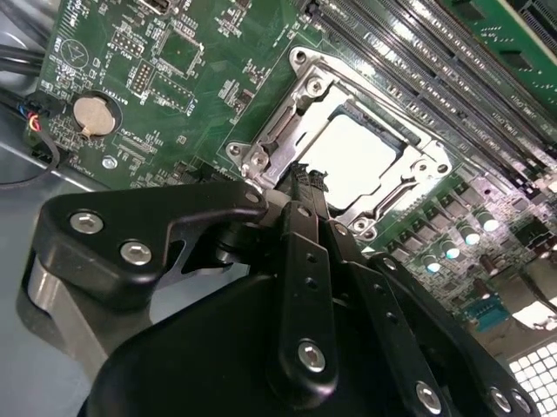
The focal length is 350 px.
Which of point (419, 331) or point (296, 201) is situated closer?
point (419, 331)

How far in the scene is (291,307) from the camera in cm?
7.2

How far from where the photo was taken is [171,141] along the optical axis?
0.585 feet

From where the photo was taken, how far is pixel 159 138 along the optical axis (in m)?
0.18

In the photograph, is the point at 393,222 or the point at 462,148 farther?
the point at 393,222

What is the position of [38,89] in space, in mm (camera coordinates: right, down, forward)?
(-116, -57, 166)

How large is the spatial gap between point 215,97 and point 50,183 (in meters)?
0.10

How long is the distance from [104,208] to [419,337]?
9.1 cm

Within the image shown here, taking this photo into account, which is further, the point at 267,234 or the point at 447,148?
the point at 447,148

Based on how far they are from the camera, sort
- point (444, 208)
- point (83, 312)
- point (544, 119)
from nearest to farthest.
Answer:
1. point (83, 312)
2. point (544, 119)
3. point (444, 208)

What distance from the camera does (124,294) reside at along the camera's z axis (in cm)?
6.6

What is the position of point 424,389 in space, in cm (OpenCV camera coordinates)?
(2.8, 3.5, 6.6)

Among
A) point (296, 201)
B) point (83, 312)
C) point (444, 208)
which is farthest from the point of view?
point (444, 208)

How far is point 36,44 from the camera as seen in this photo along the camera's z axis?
0.17m

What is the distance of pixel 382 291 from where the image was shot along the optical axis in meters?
0.09

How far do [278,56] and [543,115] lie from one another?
127 millimetres

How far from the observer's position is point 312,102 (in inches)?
6.28

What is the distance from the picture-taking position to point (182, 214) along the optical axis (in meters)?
0.09

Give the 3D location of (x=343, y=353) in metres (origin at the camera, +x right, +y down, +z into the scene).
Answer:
(0.015, 0.032, 0.075)

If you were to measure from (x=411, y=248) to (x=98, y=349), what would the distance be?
0.593 ft

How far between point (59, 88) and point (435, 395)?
19.3cm

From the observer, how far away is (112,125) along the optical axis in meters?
0.17
